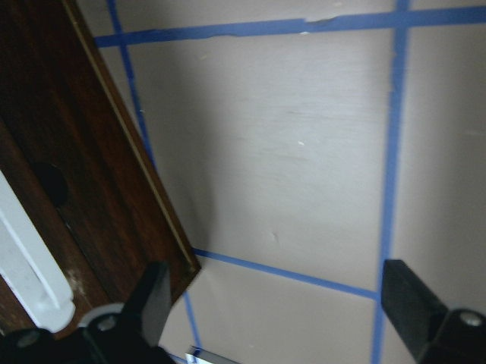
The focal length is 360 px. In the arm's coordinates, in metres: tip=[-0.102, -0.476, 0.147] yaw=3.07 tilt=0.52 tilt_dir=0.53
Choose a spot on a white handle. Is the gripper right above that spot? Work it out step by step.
White handle: pixel (31, 272)
Spot straight below the gripper: (350, 145)
Error right in the picture ≈ -0.179 m
Error up in the picture ≈ -0.063 m
Picture right, in the arm's axes = (cos(yaw), sin(yaw)) = (cos(3.07), sin(3.07)) = (-0.997, 0.072)
Picture up, in the arm's axes = (-sin(yaw), cos(yaw)) = (-0.072, -0.997)
Move = error right × picture right + error up × picture up = -0.179 × (-0.997, 0.072) + (-0.063) × (-0.072, -0.997) = (0.183, 0.050) m
New position = tip + move = (-0.102, -0.476) + (0.183, 0.050) = (0.081, -0.426) m
Length of the move = √(0.183² + 0.050²) = 0.190 m
Lined up (within 0.02 m)? 0.190 ≥ 0.02, so no
